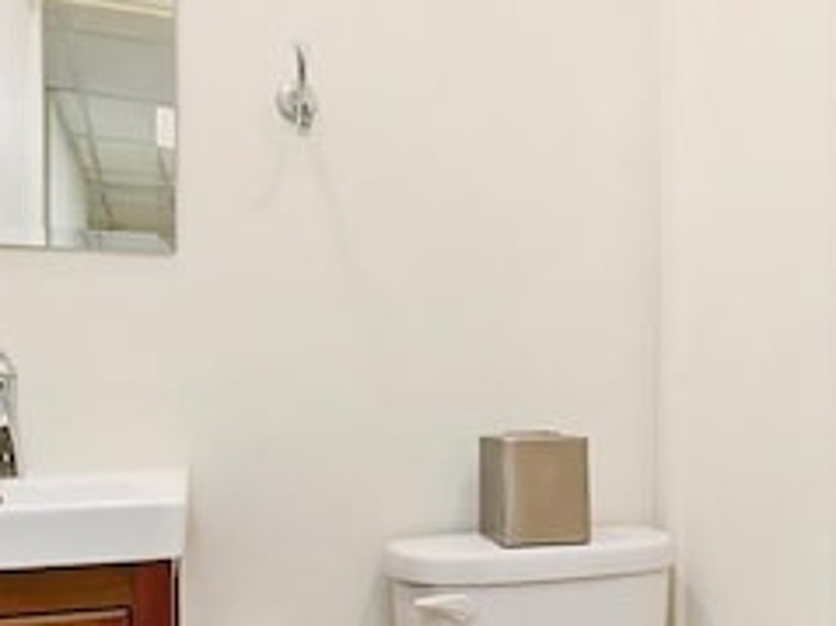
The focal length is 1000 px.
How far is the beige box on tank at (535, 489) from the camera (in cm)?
138.0
